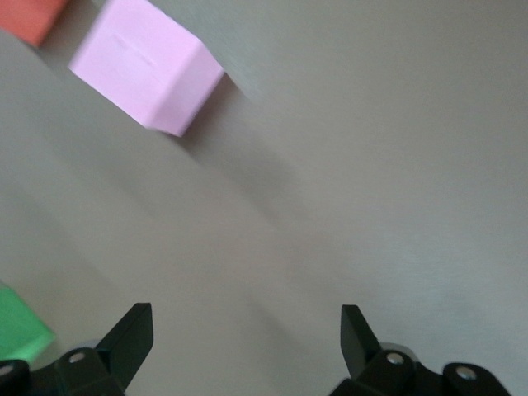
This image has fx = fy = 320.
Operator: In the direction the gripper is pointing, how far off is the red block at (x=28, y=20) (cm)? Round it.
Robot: 9 centimetres.
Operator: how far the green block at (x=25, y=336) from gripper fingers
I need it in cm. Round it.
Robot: 23 centimetres.
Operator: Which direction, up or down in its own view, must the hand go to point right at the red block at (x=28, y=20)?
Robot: Up.
